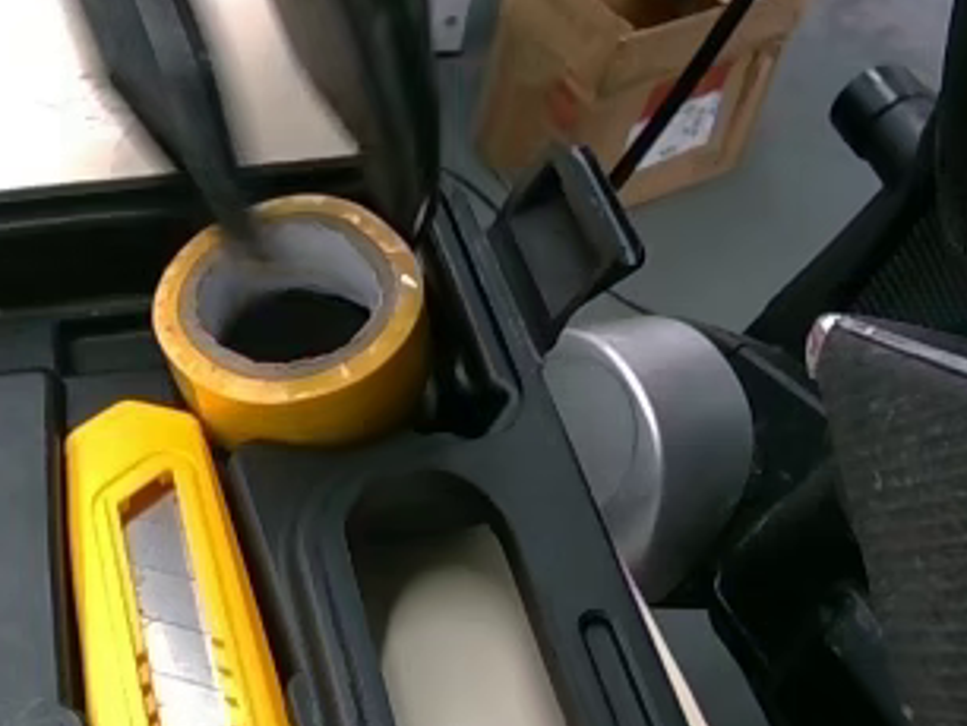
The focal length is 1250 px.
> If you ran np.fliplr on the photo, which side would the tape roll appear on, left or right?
right
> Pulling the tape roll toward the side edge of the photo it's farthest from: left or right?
right
